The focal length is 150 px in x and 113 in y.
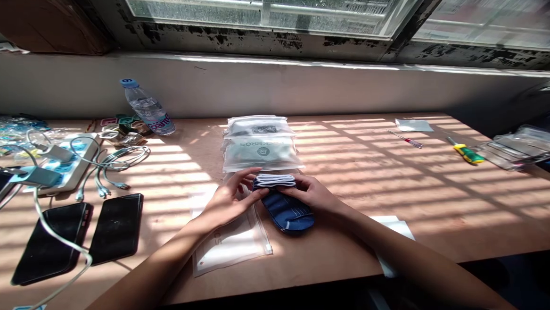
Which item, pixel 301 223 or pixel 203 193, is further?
pixel 203 193

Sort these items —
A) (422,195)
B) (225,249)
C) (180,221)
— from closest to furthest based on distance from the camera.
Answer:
(225,249), (180,221), (422,195)

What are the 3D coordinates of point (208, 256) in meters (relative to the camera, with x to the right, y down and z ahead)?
(-0.121, 0.244, 0.248)

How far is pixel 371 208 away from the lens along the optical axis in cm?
36.2

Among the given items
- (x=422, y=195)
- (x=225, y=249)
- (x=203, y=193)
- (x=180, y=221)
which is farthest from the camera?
(x=422, y=195)

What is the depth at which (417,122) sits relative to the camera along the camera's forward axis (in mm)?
640

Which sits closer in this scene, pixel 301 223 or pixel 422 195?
pixel 301 223

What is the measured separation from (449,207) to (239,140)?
0.562 metres

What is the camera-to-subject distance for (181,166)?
387 millimetres

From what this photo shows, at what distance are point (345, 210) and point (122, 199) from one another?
470 mm

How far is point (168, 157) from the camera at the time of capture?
1.329 feet

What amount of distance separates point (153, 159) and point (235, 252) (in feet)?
1.241

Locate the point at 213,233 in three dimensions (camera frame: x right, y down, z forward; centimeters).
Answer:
(-12.4, 20.9, 27.7)

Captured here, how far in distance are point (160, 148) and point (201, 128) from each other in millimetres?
156

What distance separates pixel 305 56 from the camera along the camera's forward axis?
1.607 feet

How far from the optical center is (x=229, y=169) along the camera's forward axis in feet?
1.093

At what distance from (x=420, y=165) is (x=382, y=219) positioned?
292mm

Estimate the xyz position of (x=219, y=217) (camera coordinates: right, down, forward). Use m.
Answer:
(-0.096, 0.144, 0.243)

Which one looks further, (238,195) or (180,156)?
(180,156)

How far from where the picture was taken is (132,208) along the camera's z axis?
285 millimetres

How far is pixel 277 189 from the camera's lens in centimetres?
28.6

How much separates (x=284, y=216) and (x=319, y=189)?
96mm

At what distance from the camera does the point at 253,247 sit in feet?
0.894
